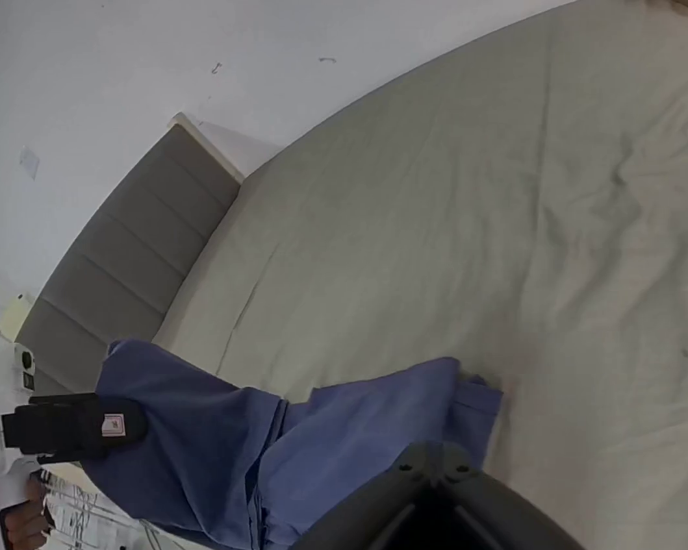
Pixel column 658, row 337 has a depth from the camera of 19 centimeters.
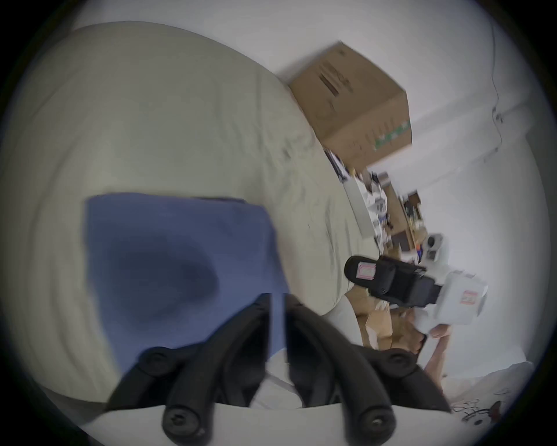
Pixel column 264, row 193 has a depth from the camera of 29 centimeters.
